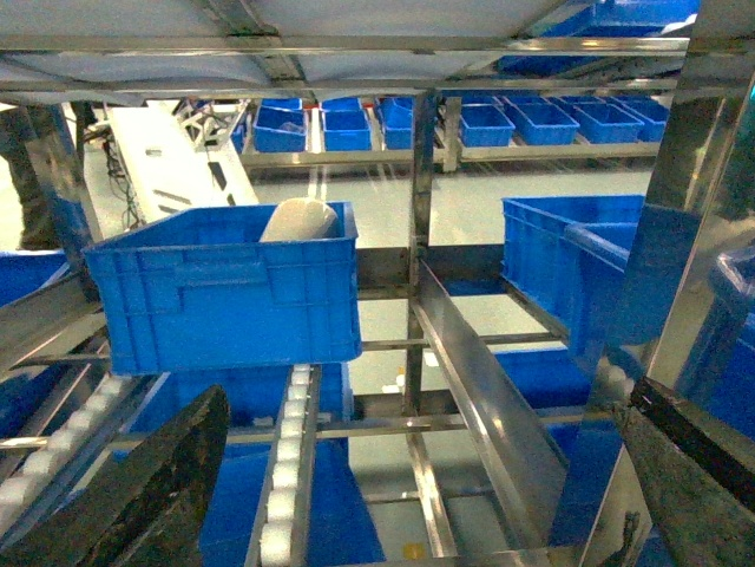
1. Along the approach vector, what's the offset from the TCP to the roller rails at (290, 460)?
Roughly 9.4 in ahead of the tips.
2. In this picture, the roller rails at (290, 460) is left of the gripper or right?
The roller rails at (290, 460)? left.
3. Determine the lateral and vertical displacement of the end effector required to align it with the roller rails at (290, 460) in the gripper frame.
Go 3.9 in to the left and 11.7 in down.
